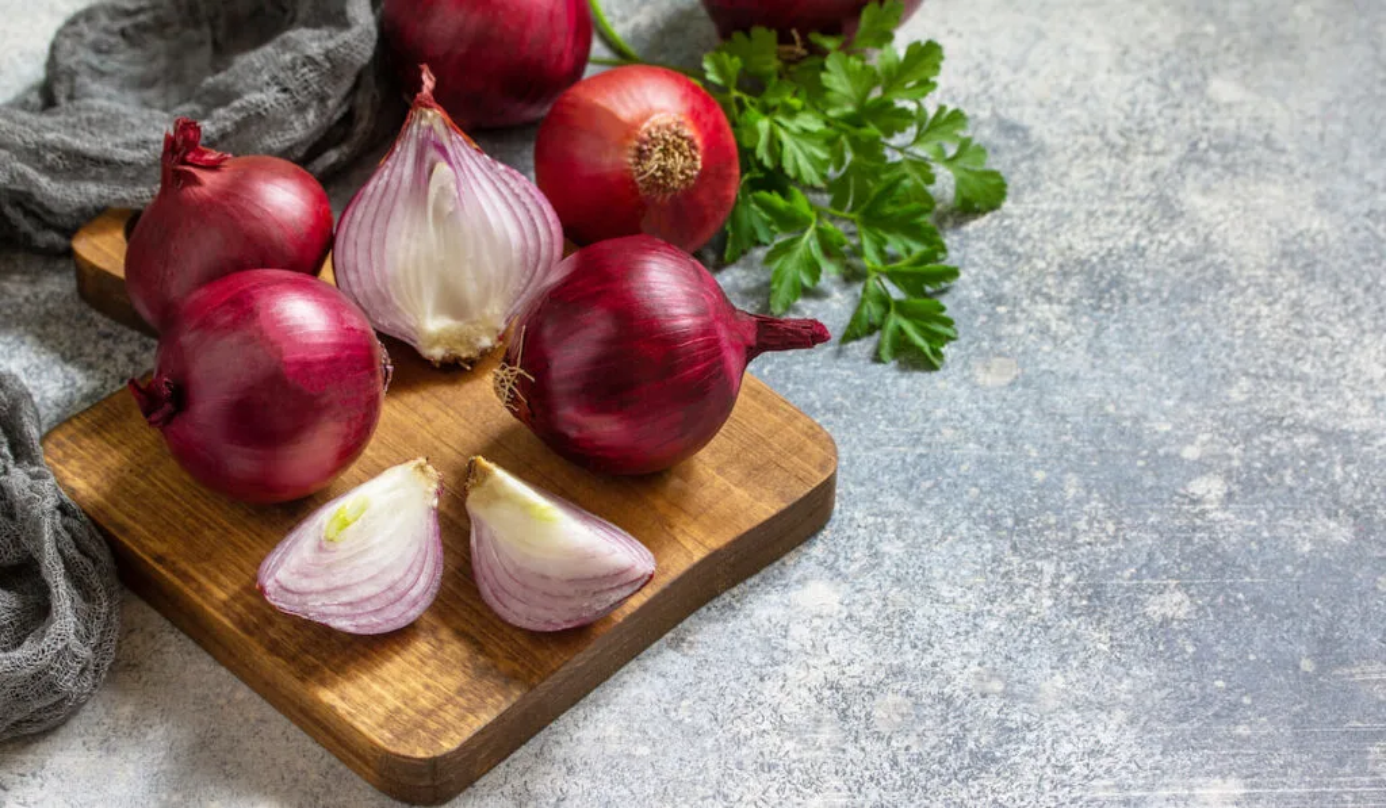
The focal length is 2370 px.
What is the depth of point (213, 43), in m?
0.896
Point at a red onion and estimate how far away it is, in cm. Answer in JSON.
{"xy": [634, 357], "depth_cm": 69.3}
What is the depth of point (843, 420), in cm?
79.1
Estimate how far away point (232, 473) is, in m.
0.690
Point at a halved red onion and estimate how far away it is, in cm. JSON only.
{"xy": [444, 241], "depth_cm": 74.1}
